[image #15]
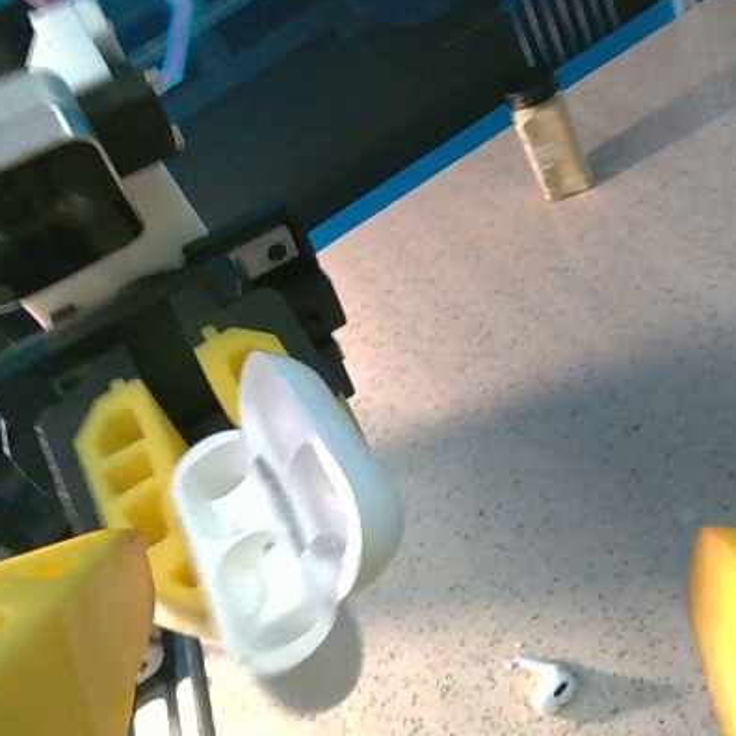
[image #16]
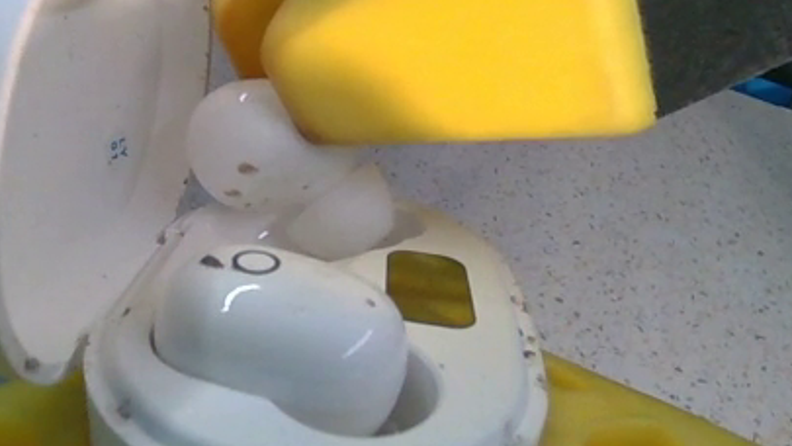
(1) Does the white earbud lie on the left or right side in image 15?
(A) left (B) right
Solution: B
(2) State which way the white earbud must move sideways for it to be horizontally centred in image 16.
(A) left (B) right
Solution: B
